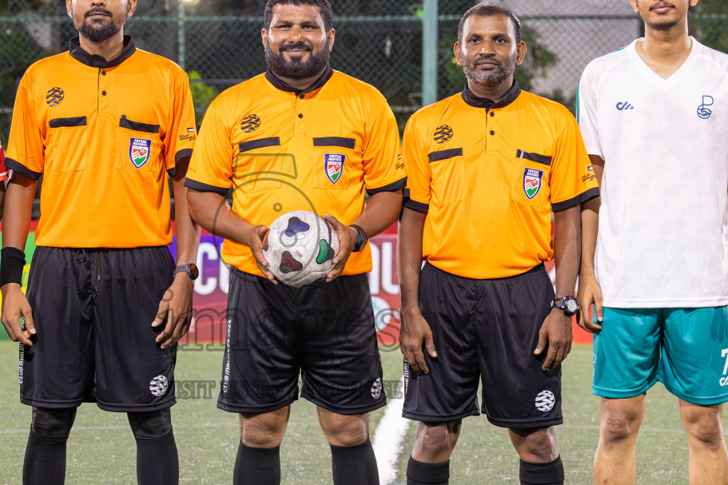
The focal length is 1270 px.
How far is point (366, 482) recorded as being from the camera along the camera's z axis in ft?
14.3

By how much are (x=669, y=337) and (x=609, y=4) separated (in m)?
13.2

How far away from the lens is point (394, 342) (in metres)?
11.5

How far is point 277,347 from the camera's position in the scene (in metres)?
4.29

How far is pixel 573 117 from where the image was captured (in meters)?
4.48

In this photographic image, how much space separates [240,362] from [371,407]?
471 mm

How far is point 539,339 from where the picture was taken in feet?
14.0

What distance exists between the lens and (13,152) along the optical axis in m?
4.40

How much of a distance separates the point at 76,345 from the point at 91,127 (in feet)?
2.47

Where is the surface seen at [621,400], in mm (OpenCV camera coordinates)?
(887, 548, 4446)

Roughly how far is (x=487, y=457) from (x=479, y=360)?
273cm

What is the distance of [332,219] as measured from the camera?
163 inches

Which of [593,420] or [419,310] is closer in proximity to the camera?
[419,310]

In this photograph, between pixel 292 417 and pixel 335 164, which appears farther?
pixel 292 417

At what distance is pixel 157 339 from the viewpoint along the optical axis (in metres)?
4.35

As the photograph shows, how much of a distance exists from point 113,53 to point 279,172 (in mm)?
762

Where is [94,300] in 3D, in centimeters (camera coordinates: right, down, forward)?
(-92, 20, 431)

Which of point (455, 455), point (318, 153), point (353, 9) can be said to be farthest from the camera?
point (353, 9)

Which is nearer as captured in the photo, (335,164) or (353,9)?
(335,164)

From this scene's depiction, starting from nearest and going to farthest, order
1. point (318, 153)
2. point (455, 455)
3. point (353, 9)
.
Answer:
1. point (318, 153)
2. point (455, 455)
3. point (353, 9)

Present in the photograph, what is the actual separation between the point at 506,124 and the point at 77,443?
12.8 feet

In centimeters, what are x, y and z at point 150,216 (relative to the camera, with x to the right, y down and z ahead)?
(-74, -9, 439)

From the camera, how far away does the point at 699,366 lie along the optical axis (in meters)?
4.40
